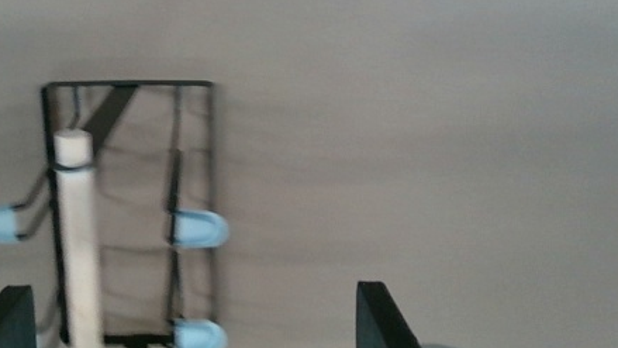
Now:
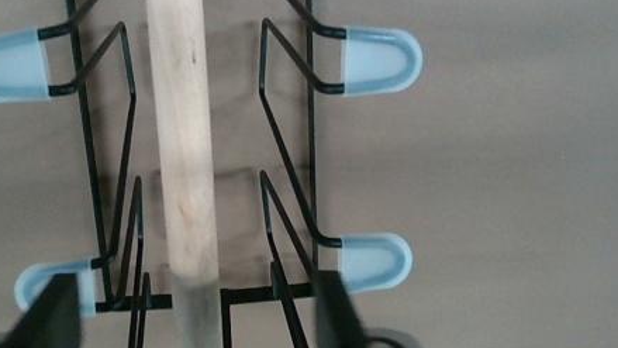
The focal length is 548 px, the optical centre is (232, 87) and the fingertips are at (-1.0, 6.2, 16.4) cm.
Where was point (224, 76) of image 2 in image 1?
[153, 184]
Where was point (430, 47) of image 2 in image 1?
[301, 172]
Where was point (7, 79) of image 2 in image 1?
out of view
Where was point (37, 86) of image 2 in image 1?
[9, 235]
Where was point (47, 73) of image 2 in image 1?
[15, 227]
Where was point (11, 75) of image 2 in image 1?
out of view
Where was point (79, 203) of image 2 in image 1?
[47, 266]
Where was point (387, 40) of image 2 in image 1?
[202, 218]
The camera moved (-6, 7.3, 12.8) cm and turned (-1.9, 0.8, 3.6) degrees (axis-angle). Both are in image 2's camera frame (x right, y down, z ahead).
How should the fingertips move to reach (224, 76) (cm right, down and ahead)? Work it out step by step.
Same point in image 1: (153, 184)
Lens distortion: small
With the camera's turn undone = (153, 184) rotated by (1.9, -0.8, -3.6) degrees = (151, 171)
Parallax in y = 171 - 76 = 95 px
Pixels from centre = 171 - 87 = 84 px
Depth = (focal length × move down - pixels from centre × move ahead) / parallax = (548 × 7.3 - 84 × 12.8) / 95 = (4000.4 - 1075.2) / 95 = 2925.2 / 95 = 30.8 cm
Right of the camera = (x - centre x) × depth / focal length = (224 - 232) × 30.8 / 548 = -0.4 cm
Down from the camera = (y - centre y) × depth / focal length = (76 - 87) × 30.8 / 548 = -0.6 cm
Offset = (right, down, depth) - fingertips = (-0.4, -0.6, 30.8) - (-1.0, 6.2, 16.4) = (0.6, -6.8, 14.4) cm
If I closed now, would that point be between the fingertips? no
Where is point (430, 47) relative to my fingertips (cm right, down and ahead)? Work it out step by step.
Same point in image 1: (301, 172)
Lens distortion: small
With the camera's turn undone = (301, 172) rotated by (1.9, -0.8, -3.6) degrees = (298, 149)
Parallax in x = 298 - 430 = -132 px
Pixels from centre = 298 - 232 = 66 px
Depth = (focal length × move right - pixels from centre × move ahead) / parallax = (548 × (-6) - 66 × 12.8) / (-132) = (-3288 - 844.8) / (-132) = -4132.8 / (-132) = 31.3 cm
Right of the camera = (x - centre x) × depth / focal length = (430 - 232) × 31.3 / 548 = 11.3 cm
Down from the camera = (y - centre y) × depth / focal length = (47 - 87) × 31.3 / 548 = -2.3 cm
Offset = (right, down, depth) - fingertips = (11.3, -2.3, 31.3) - (-1.0, 6.2, 16.4) = (12.3, -8.5, 14.9) cm
If I closed now, would that point be between the fingertips? no
